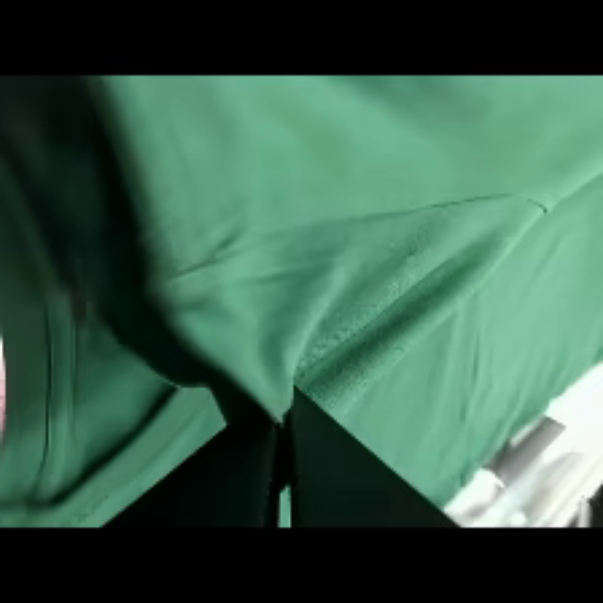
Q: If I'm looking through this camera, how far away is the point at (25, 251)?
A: 0.223 metres.
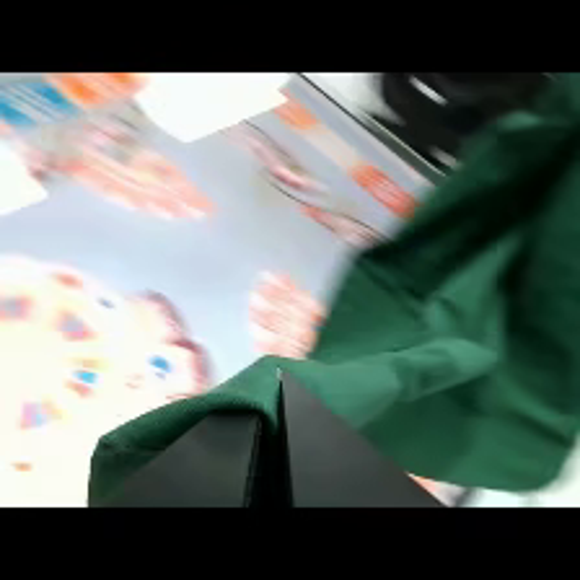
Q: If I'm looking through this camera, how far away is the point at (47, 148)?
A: 0.940 metres.
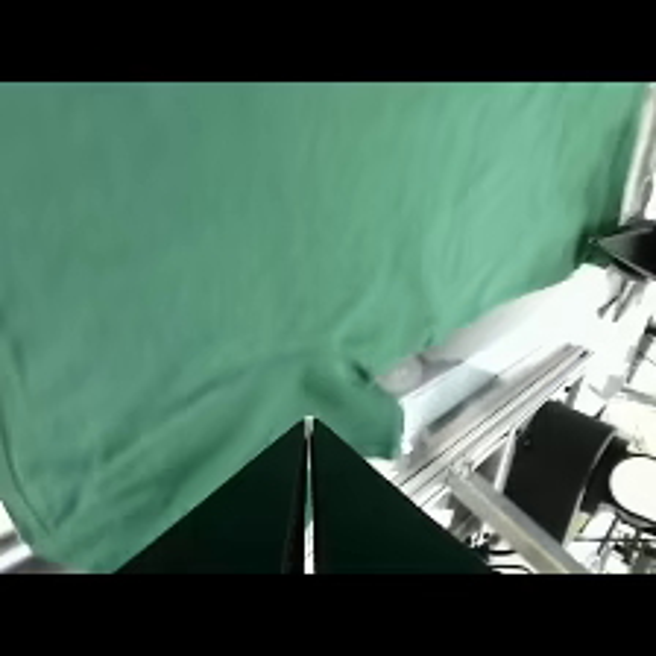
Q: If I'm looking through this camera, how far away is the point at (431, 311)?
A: 0.481 metres.
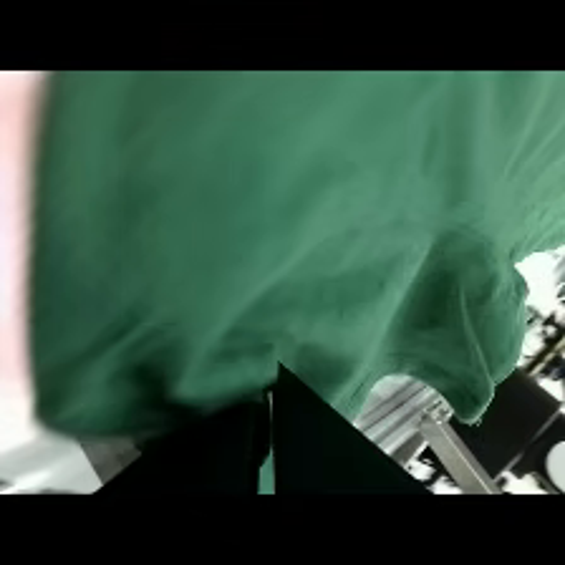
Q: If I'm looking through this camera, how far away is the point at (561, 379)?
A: 2.494 metres.
